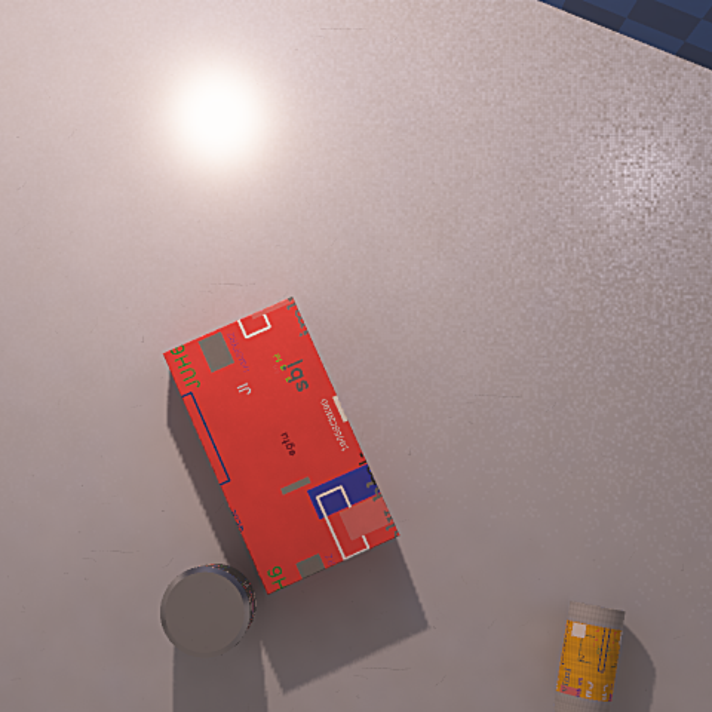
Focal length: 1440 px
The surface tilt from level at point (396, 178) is 0°.
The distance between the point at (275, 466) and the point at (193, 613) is 14 centimeters.
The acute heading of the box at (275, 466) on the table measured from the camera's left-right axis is 66°.
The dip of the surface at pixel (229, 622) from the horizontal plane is 0°.
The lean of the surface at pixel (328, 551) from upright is 90°.
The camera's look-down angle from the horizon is 83°.
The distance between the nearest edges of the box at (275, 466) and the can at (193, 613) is 1 centimeter.
